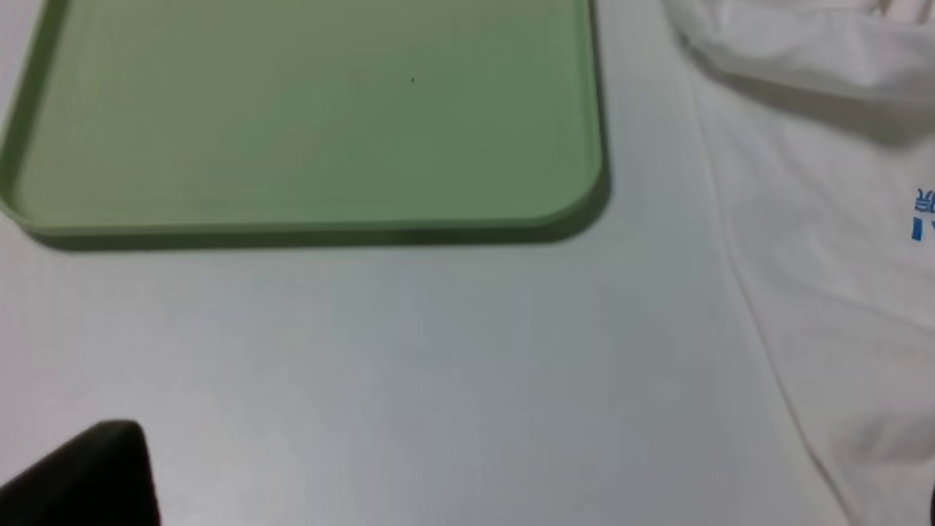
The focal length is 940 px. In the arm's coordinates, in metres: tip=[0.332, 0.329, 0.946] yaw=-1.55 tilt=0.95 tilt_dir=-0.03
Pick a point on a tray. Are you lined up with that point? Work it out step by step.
Tray: pixel (312, 56)
Where the gripper would land if lowered straight down: below the picture
Gap right in the picture ≈ -0.079 m
Gap up in the picture ≈ 0.272 m
Picture right, in the arm's axes = (cos(yaw), sin(yaw)) = (cos(-1.55), sin(-1.55)) = (0.021, -1.000)
Picture up, in the arm's axes = (-sin(yaw), cos(yaw)) = (1.000, 0.021)
Move = gap right * picture right + gap up * picture up = -0.079 * (0.021, -1.000) + 0.272 * (1.000, 0.021) = (0.270, 0.085) m
Target = tip + move = (0.332, 0.329) + (0.270, 0.085) = (0.602, 0.414) m
Distance to move = sqrt(0.270^2 + 0.085^2) = 0.283 m
Lined up (within 0.02 m)? 0.283 >= 0.02, so no
